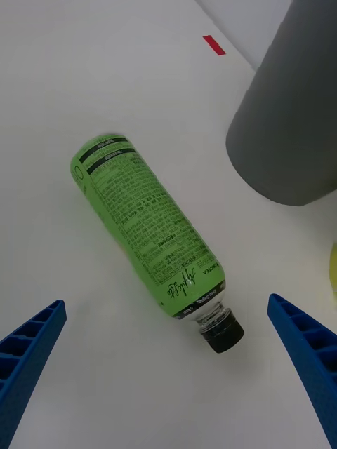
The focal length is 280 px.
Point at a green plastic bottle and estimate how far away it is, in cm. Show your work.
Location: (147, 231)
Edges: (87, 142), (233, 345)
Apparent span = √((233 - 87)² + (345 - 142)²) = 250 px
Physical span ≈ 20.2 cm
Depth = focal length × physical span / apparent span = 280 × 20.2 / 250 = 22.6 cm
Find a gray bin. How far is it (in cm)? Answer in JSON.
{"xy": [295, 127], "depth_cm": 25.4}
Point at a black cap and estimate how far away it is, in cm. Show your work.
Location: (223, 337)
Edges: (210, 344), (239, 323)
Apparent span = √((239 - 210)² + (344 - 323)²) = 36 px
Physical span ≈ 2.9 cm
Depth = focal length × physical span / apparent span = 280 × 2.9 / 36 = 22.6 cm
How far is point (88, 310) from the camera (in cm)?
23.5
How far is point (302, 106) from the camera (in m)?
0.238
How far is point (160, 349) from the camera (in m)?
0.238
